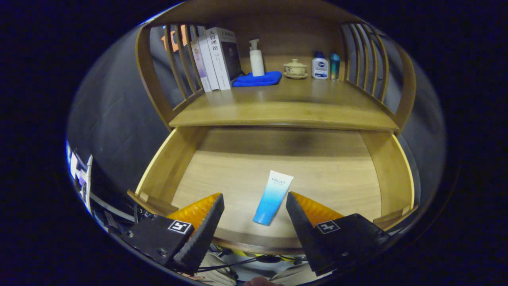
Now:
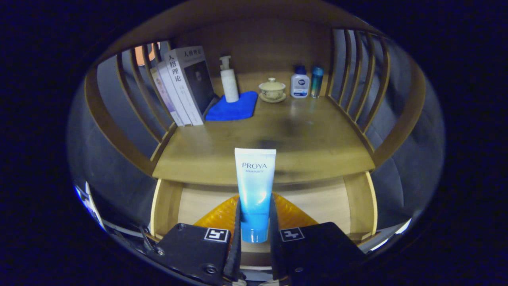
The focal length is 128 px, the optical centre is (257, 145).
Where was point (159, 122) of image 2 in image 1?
[189, 84]
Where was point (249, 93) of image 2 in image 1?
[273, 72]
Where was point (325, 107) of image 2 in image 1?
[344, 87]
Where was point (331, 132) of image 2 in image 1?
[350, 99]
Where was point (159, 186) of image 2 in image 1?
[172, 136]
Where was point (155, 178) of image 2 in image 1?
[171, 127]
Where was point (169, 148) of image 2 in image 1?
[193, 105]
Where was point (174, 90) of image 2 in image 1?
[209, 57]
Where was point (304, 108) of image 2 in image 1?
[324, 86]
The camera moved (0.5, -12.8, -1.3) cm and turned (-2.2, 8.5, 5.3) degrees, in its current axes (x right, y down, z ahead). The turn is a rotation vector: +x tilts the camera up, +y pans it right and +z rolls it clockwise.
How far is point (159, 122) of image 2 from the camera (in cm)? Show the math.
Same point in image 1: (189, 84)
Lens distortion: too large to triangulate
Estimated depth: about 26.4 cm
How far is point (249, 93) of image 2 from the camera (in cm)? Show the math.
Same point in image 1: (273, 72)
Lens distortion: too large to triangulate
Estimated depth: about 41.7 cm
